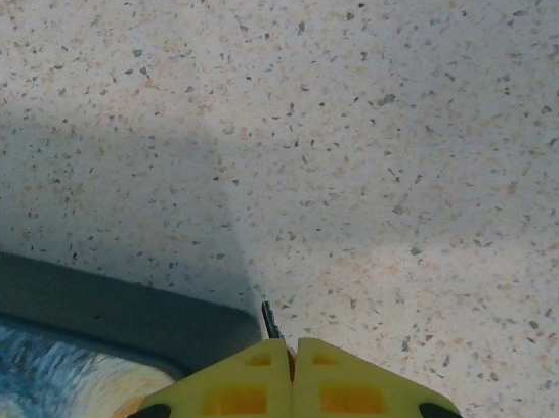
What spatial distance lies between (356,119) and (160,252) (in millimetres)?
98

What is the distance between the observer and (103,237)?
17.2 centimetres

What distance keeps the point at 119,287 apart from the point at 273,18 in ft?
0.417

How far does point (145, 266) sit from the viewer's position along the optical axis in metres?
0.169

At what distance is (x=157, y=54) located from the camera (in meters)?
0.175

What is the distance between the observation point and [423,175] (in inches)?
6.14

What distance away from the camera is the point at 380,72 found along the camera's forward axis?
0.161 metres

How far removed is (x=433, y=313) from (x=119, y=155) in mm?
145

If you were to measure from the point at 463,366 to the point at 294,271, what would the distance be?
74 millimetres

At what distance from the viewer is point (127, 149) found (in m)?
0.174

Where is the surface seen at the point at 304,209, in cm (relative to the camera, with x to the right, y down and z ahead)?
(1.0, 0.0, 16.2)

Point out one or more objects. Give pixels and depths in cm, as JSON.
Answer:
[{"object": "key", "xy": [268, 320], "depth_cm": 15.6}]

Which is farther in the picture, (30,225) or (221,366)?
(30,225)

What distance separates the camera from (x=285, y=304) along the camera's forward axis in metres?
0.160

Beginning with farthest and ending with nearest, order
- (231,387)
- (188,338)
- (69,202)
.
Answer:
(69,202)
(188,338)
(231,387)

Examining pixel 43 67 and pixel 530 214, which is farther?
pixel 43 67

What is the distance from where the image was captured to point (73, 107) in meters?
0.178

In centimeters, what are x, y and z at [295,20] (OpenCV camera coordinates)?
(0.7, -7.9, 16.7)
